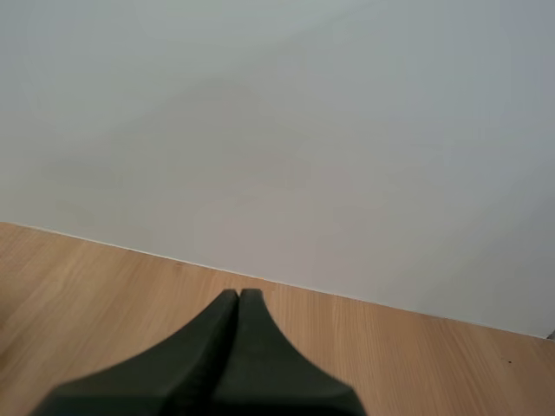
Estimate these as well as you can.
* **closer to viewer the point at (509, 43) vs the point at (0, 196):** The point at (509, 43).
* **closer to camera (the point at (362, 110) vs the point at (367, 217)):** The point at (362, 110).
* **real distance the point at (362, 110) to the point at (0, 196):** 45.4 cm.
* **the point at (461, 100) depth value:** 30.4 cm.
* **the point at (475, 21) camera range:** 26.9 cm.
